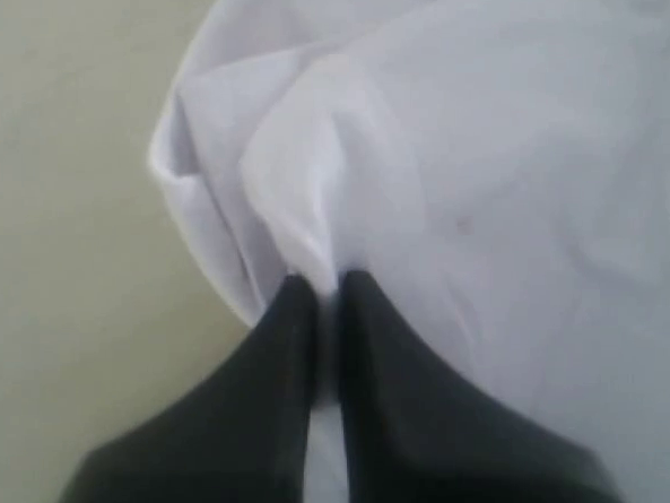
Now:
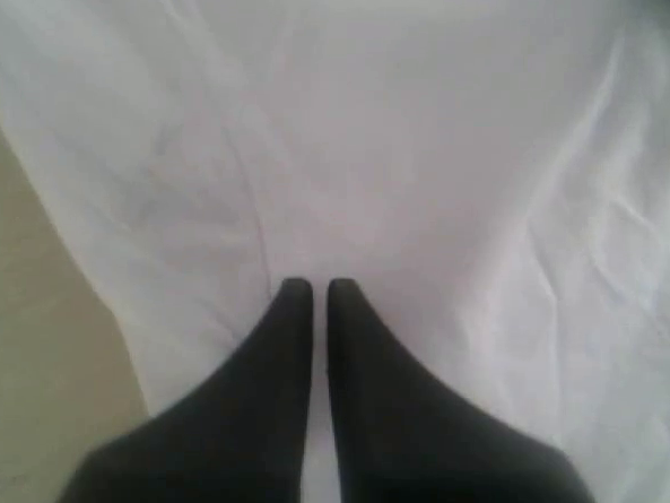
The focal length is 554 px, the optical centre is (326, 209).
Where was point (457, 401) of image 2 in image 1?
on the gripper
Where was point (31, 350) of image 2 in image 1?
out of view
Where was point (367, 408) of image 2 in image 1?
on the gripper
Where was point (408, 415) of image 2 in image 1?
on the gripper
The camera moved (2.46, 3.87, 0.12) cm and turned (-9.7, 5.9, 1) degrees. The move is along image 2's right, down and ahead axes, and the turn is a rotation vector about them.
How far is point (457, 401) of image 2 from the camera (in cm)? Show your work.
Match in image 1: it moves with the camera, so can't triangulate
Estimated depth ≈ 7.7 cm
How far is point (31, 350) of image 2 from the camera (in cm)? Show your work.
Match in image 1: out of view, so can't triangulate
Estimated depth ≈ 14.3 cm
